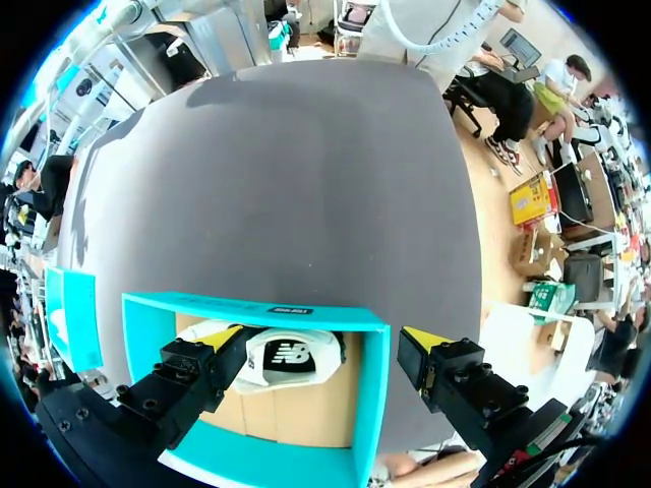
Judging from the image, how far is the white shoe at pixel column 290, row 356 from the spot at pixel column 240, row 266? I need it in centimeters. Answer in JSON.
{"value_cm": 17.3}
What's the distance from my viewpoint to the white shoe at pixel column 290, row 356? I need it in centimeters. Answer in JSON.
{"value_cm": 27.8}
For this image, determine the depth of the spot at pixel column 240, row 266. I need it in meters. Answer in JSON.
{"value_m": 0.354}
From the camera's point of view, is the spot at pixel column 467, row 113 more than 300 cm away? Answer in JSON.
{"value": false}
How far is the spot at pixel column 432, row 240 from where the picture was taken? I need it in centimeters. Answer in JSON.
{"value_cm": 34.7}
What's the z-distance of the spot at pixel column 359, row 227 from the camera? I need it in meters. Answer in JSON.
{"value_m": 0.356}
